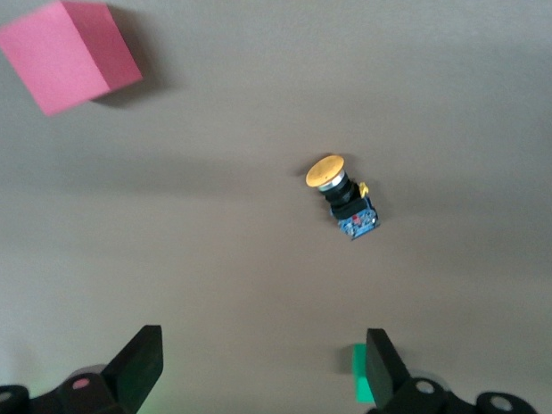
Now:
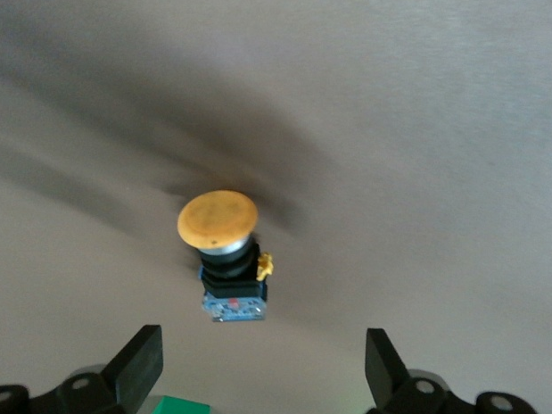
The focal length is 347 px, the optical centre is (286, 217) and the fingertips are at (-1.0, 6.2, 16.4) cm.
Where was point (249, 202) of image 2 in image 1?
[338, 157]
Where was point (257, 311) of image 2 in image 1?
[373, 220]
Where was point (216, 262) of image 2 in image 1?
[333, 193]
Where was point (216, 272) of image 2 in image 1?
[336, 201]
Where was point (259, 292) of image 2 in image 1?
[366, 203]
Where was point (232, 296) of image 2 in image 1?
[353, 213]
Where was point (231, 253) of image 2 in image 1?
[338, 184]
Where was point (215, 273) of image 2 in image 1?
[336, 202]
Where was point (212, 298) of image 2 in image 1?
[343, 220]
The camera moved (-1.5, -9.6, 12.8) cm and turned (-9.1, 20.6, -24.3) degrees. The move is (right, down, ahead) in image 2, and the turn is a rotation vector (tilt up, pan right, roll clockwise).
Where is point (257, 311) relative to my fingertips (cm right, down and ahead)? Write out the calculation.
Match in image 1: (373, 220)
Lens distortion: small
With the camera's turn undone = (373, 220) rotated by (9.1, -20.6, 24.3) degrees = (253, 175)
Parallax in y = 175 - 311 = -136 px
Pixels from centre = 175 - 217 = -42 px
Depth = (focal length * move down - pixels from centre * move ahead) / parallax = (347 * (-9.6) - (-42) * 12.8) / (-136) = (-3331.2 - (-537.6)) / (-136) = -2793.6 / (-136) = 20.5 cm
Right of the camera = (x - centre x) * depth / focal length = (257 - 286) * 20.5 / 347 = -1.7 cm
Down from the camera = (y - centre y) * depth / focal length = (311 - 217) * 20.5 / 347 = 5.6 cm
Offset = (right, down, depth) - fingertips = (-1.7, 5.6, 20.5) - (-1.0, 6.2, 16.4) = (-0.7, -0.6, 4.1) cm
Between the fingers? no
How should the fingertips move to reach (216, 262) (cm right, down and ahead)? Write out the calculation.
Match in image 1: (333, 193)
Lens distortion: small
With the camera's turn undone = (333, 193) rotated by (9.1, -20.6, 24.3) degrees = (228, 133)
Parallax in y = 133 - 262 = -129 px
Pixels from centre = 133 - 217 = -84 px
Depth = (focal length * move down - pixels from centre * move ahead) / parallax = (347 * (-9.6) - (-84) * 12.8) / (-129) = (-3331.2 - (-1075.2)) / (-129) = -2256 / (-129) = 17.5 cm
Right of the camera = (x - centre x) * depth / focal length = (216 - 286) * 17.5 / 347 = -3.5 cm
Down from the camera = (y - centre y) * depth / focal length = (262 - 217) * 17.5 / 347 = 2.3 cm
Offset = (right, down, depth) - fingertips = (-3.5, 2.3, 17.5) - (-1.0, 6.2, 16.4) = (-2.5, -3.9, 1.1) cm
Between the fingers? no
